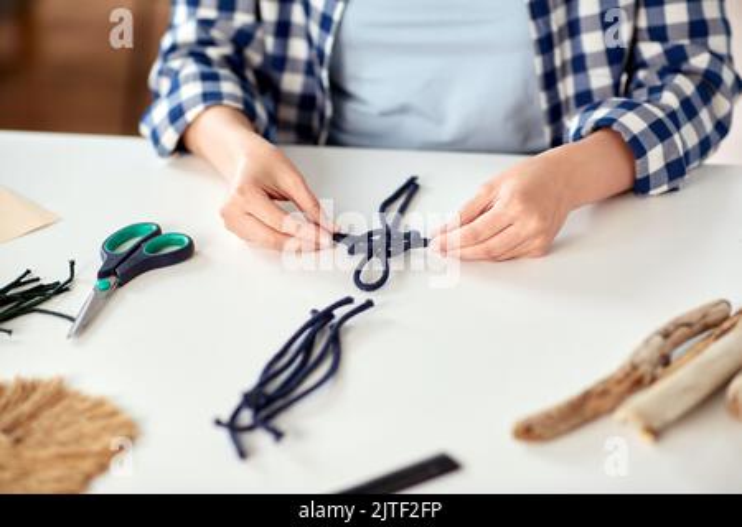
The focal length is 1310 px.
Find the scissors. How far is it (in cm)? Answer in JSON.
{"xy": [131, 264], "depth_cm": 117.4}
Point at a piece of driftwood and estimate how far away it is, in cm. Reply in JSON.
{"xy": [624, 376], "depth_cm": 102.8}
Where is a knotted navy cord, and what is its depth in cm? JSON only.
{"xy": [292, 373], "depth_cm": 105.2}
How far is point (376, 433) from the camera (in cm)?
100.6
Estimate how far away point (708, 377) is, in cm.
101.6
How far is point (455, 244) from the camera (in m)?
1.194
